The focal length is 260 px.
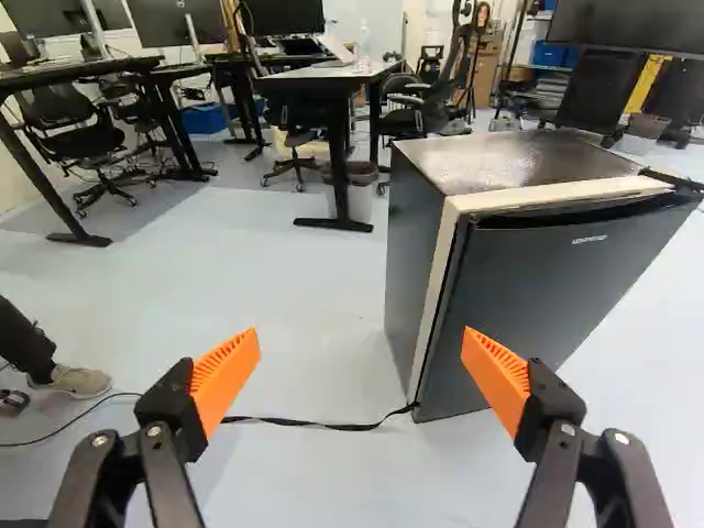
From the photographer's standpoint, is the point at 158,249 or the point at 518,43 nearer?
the point at 158,249

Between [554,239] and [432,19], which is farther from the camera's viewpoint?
[432,19]

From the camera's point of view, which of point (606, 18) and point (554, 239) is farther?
point (606, 18)

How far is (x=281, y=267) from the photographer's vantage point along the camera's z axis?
151.6cm

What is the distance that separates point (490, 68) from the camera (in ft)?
13.288

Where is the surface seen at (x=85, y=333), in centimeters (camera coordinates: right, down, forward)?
(-129.1, 27.4, 119.1)

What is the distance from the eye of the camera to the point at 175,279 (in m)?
1.460

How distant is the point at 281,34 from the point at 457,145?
78.85 inches

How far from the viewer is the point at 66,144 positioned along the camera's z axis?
5.742 ft

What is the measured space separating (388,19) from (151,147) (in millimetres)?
3637

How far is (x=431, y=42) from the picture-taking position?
2.701 metres

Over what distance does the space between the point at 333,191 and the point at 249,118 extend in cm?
248.2

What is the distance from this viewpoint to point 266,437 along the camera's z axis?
0.869 metres

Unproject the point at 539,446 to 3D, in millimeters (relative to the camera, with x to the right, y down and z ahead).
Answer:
(72, 70, 106)

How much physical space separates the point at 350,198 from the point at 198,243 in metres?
1.044

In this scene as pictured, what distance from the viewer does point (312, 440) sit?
0.859 m

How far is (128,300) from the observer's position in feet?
4.421
